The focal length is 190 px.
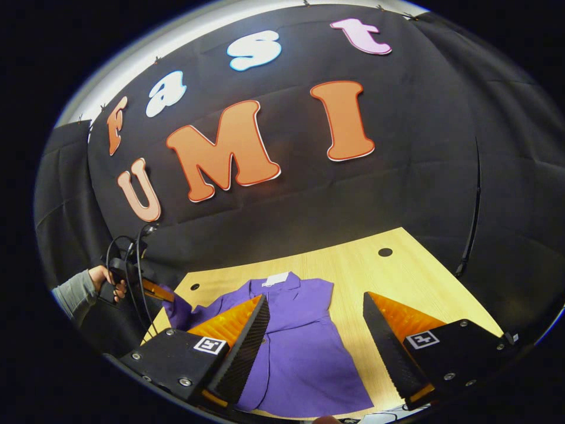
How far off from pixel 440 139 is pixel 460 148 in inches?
4.58

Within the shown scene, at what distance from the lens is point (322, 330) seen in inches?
14.10

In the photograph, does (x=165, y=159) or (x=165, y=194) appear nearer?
(x=165, y=159)

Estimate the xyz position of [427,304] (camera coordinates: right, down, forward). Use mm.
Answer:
(354, 266, 314)

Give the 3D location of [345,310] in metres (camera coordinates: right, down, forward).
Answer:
(0.155, 0.291, 0.413)

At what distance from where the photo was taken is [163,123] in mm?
505

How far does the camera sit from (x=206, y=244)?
76.0 centimetres

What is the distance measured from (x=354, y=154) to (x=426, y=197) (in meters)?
0.363

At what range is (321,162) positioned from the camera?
0.558 m

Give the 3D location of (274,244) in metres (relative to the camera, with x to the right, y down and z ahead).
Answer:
(-0.034, 0.145, 0.748)

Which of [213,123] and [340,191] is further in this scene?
[340,191]

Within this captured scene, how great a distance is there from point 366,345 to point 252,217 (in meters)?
0.574

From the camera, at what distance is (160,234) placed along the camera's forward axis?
0.743 m

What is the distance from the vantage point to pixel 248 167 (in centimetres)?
57.3

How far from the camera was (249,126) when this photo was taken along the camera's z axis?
50.4cm

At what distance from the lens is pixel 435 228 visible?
616 mm

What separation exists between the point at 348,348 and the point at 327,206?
0.505m

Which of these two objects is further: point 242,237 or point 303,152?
point 242,237

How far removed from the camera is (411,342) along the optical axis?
5.3 cm

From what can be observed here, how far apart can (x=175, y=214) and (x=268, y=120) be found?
0.535 m

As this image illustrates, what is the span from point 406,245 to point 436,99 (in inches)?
25.45
